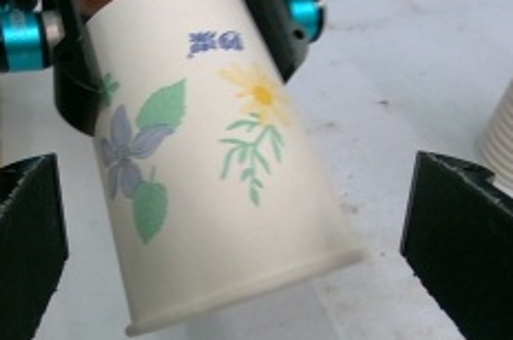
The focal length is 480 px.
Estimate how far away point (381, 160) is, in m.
0.293
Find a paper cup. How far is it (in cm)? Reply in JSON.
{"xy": [231, 221], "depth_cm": 9.9}
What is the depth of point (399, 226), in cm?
25.5
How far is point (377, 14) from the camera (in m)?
0.436
